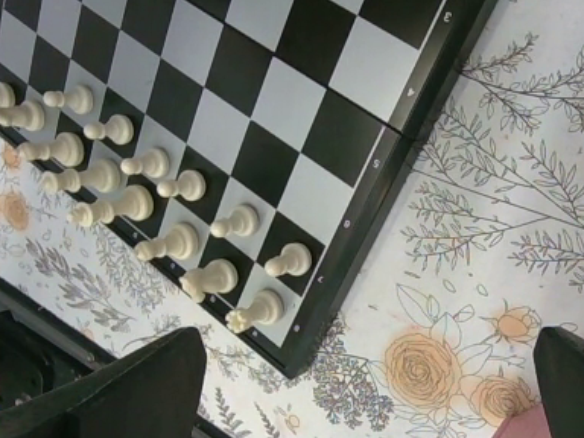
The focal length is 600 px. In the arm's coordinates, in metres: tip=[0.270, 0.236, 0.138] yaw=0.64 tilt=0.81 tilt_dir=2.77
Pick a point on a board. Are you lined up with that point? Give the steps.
Board: at (277, 96)
Where the gripper would land if lowered vertically: (511, 260)
Gap right in the picture ~ -0.105 m
Gap up in the picture ~ 0.070 m
Picture right, in the arm's axes = (cos(yaw), sin(yaw)) = (cos(0.64), sin(0.64)) = (0.802, 0.597)
Picture up, in the arm's axes = (-sin(yaw), cos(yaw)) = (-0.597, 0.802)
Move = gap right * picture right + gap up * picture up = -0.105 * (0.802, 0.597) + 0.070 * (-0.597, 0.802) = (-0.126, -0.007) m
Target = tip + move = (0.270, 0.236) + (-0.126, -0.007) = (0.144, 0.229) m
Distance to move = sqrt((-0.126)**2 + (-0.007)**2) = 0.126 m
Lined up (within 0.02 m)? 0.126 >= 0.02, so no
